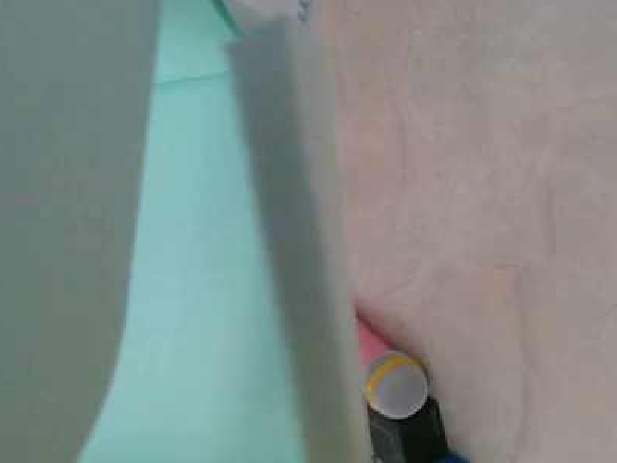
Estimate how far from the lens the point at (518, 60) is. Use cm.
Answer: The point at (518, 60) sits about 31.4 cm away.
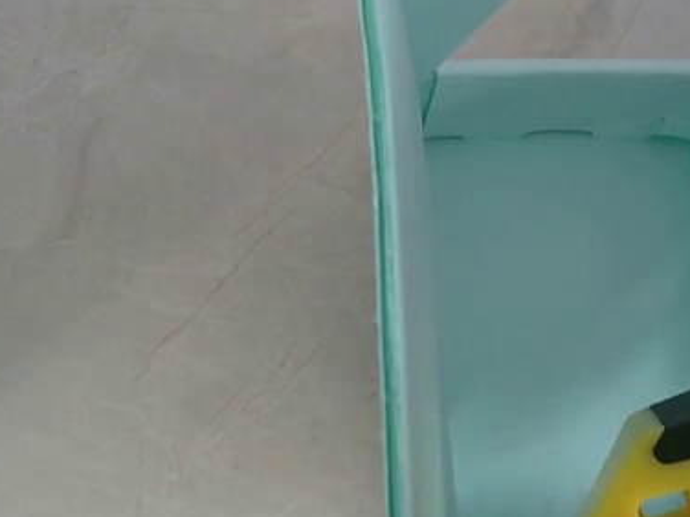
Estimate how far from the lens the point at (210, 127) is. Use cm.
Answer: The point at (210, 127) sits about 24.2 cm away.
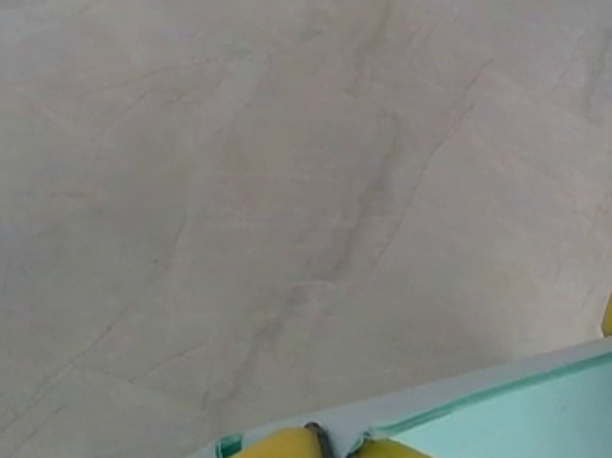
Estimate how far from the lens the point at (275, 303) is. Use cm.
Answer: The point at (275, 303) sits about 24.6 cm away.
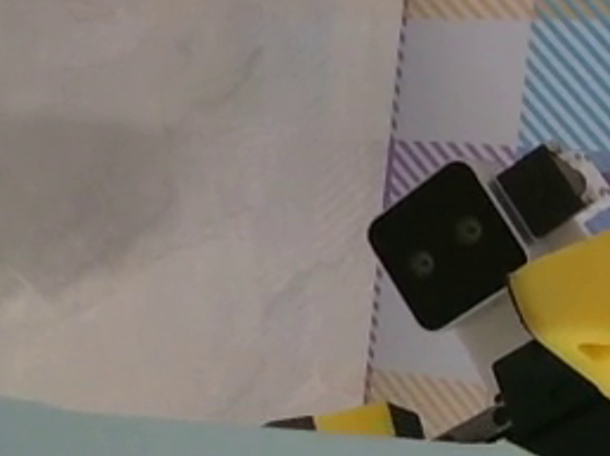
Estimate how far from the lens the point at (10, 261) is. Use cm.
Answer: The point at (10, 261) sits about 25.8 cm away.
